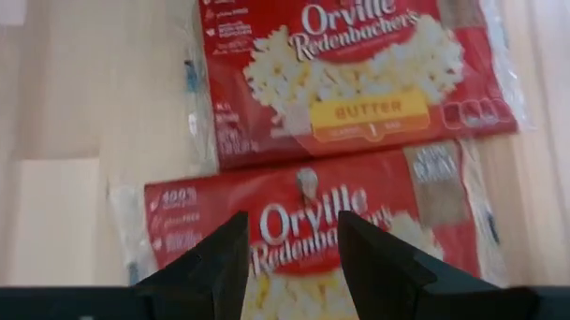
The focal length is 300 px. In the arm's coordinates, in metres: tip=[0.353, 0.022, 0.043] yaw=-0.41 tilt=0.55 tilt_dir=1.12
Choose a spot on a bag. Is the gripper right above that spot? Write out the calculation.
Bag: at (317, 229)
Spot straight below the gripper: (285, 224)
Gap right in the picture ≈ 0.016 m
Gap up in the picture ≈ -0.003 m
Picture right, in the arm's axes = (cos(yaw), sin(yaw)) = (cos(-0.41), sin(-0.41)) = (0.917, -0.399)
Picture up, in the arm's axes = (-sin(yaw), cos(yaw)) = (0.399, 0.917)
Move = gap right × picture right + gap up × picture up = 0.016 × (0.917, -0.399) + (-0.003) × (0.399, 0.917) = (0.013, -0.009) m
Target = tip + move = (0.353, 0.022) + (0.013, -0.009) = (0.366, 0.013) m
Length of the move = √(0.013² + (-0.009)²) = 0.016 m
Lined up (within 0.02 m)? 0.016 < 0.02, so yes
